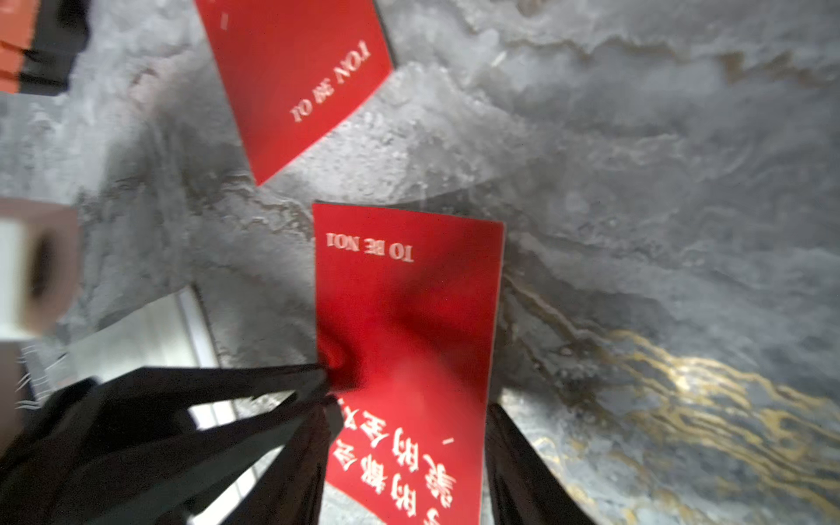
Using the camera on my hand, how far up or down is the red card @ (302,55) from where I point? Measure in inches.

up by 4.1 inches

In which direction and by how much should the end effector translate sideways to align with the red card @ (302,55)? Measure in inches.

left by 1.9 inches

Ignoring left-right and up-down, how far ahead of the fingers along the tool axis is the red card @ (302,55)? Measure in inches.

3.5 inches

